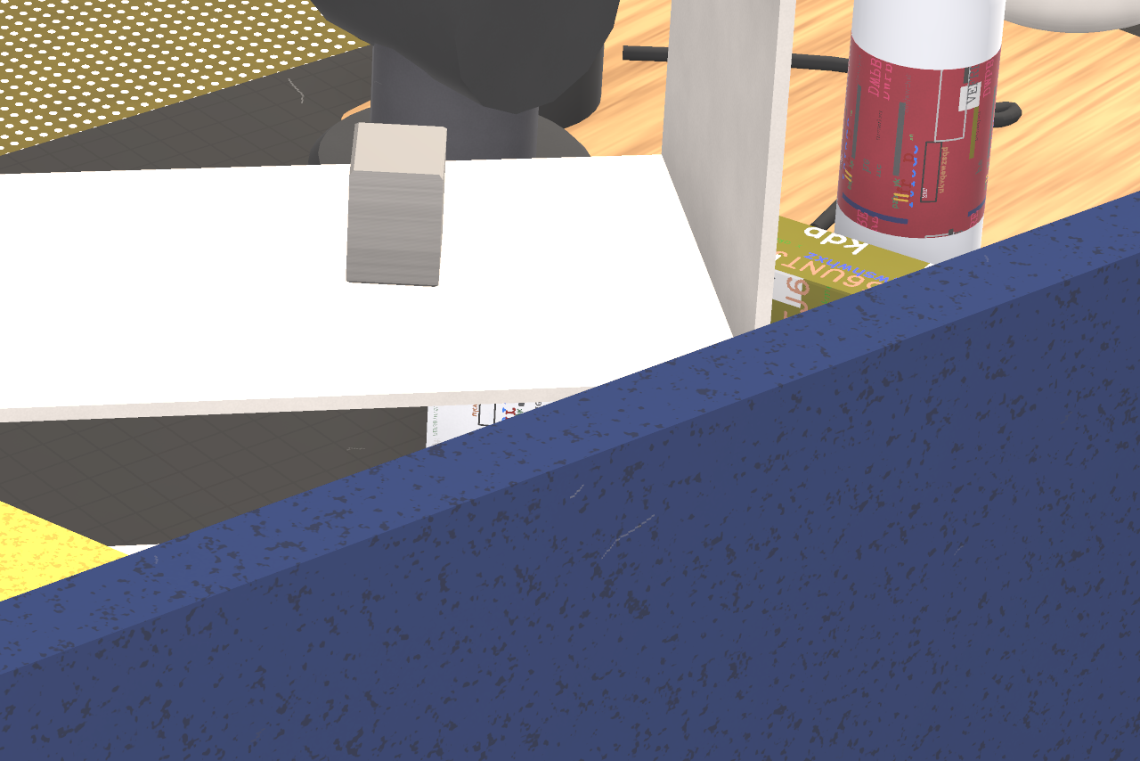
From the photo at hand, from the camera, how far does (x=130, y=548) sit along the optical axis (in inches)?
72.71

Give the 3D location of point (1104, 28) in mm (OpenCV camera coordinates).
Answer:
(241, -159, 2262)

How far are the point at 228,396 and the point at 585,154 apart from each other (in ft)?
1.540

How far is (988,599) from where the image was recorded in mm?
1051

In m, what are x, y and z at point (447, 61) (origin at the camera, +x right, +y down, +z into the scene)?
(-0.048, -0.126, 1.983)

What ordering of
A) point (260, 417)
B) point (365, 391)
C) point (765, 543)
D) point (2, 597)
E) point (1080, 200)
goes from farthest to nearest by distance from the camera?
1. point (1080, 200)
2. point (260, 417)
3. point (2, 597)
4. point (365, 391)
5. point (765, 543)

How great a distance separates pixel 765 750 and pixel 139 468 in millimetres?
908

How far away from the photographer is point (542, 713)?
0.974 metres

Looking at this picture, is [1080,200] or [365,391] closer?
[365,391]

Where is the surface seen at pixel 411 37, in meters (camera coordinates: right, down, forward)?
(-0.063, -0.136, 1.995)

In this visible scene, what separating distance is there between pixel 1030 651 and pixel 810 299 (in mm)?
923

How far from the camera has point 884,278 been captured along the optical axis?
1.989 m

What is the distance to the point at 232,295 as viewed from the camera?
1696mm

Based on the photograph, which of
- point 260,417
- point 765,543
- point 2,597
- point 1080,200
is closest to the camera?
point 765,543

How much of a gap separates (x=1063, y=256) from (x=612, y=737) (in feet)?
0.459

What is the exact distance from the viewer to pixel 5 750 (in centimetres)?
88.4

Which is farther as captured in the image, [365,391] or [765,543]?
[365,391]

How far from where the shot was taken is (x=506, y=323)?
5.539 ft

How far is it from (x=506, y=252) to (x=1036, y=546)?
0.693 meters

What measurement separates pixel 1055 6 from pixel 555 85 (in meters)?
0.316

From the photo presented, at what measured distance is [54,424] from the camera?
76.10 inches

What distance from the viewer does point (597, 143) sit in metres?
2.166
